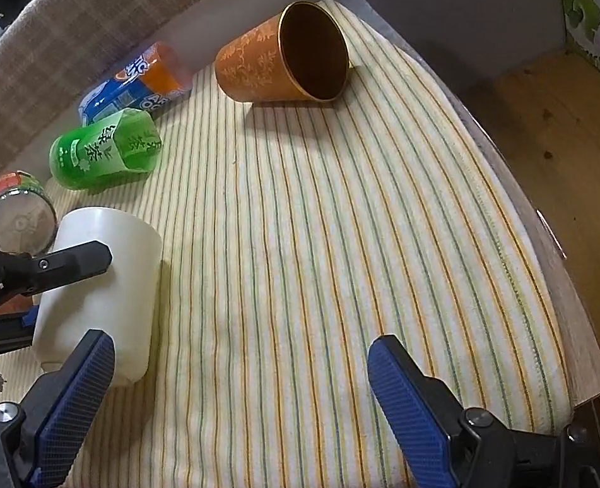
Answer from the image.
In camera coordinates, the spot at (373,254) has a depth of 7.7in.
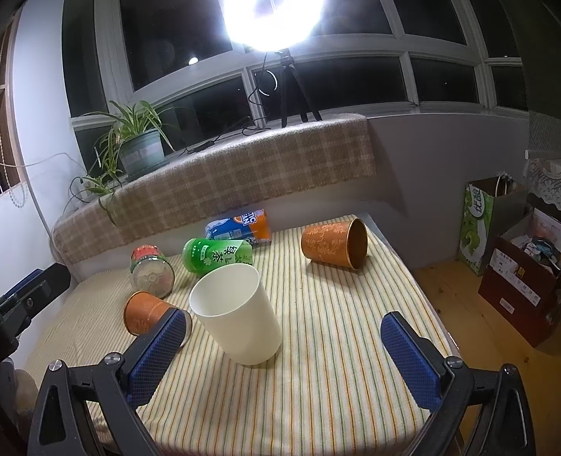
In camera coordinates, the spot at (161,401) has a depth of 7.7in.
